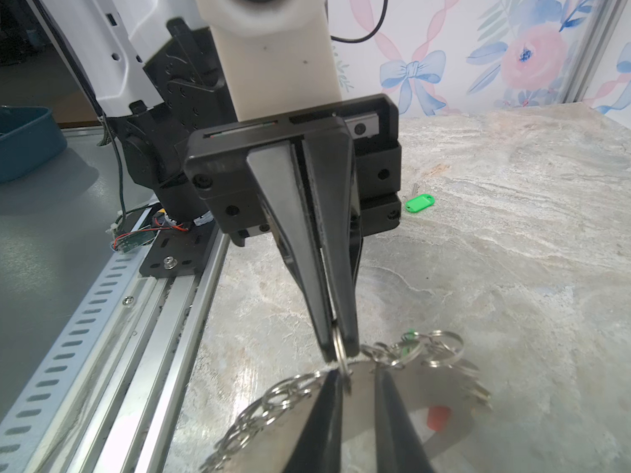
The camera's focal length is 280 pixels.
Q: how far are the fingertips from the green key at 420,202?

~32.4 centimetres

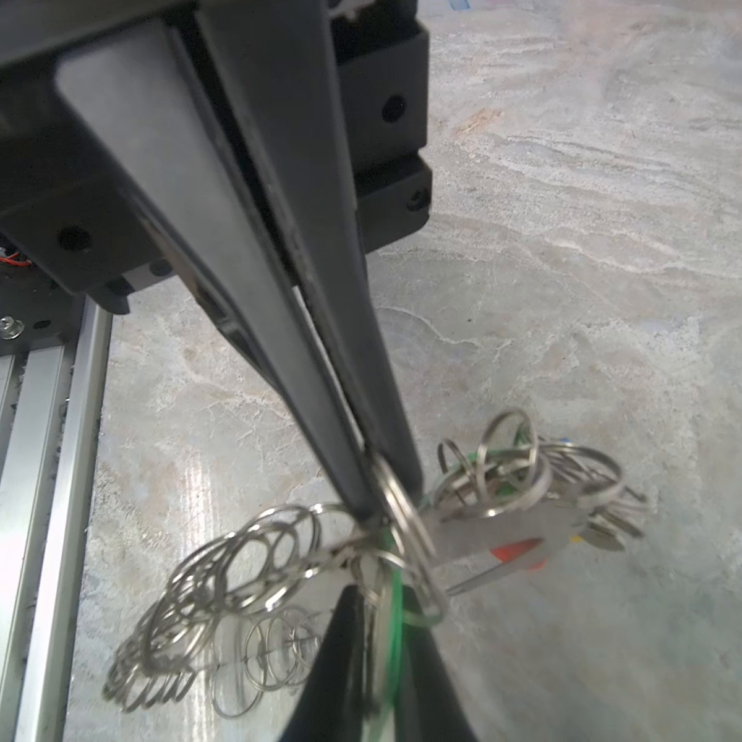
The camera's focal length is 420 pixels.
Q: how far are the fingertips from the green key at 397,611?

~1.3 centimetres

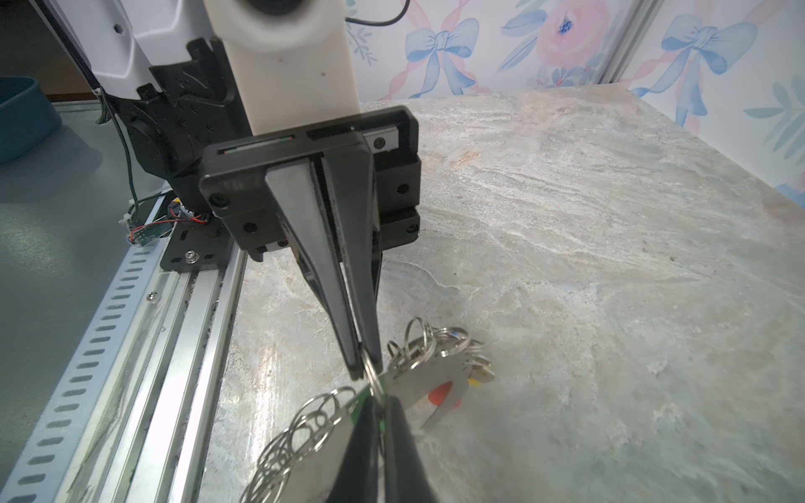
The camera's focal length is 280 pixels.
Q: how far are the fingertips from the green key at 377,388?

~0.9 centimetres

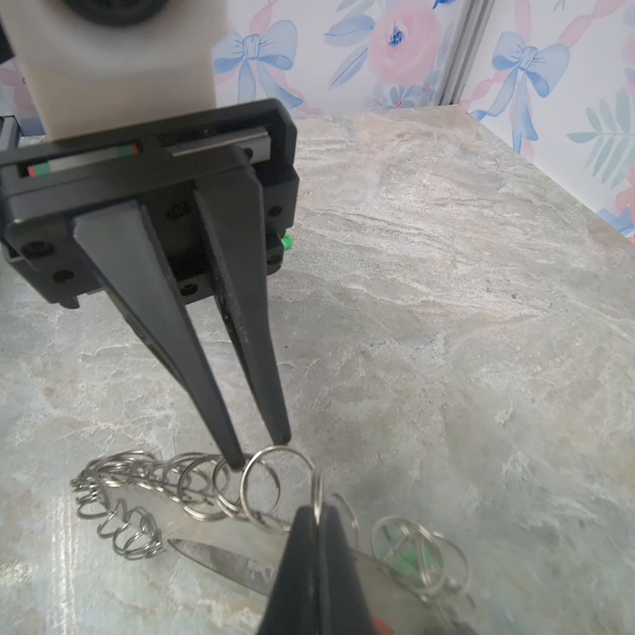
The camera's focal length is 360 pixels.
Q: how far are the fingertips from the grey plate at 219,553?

~15.1 centimetres

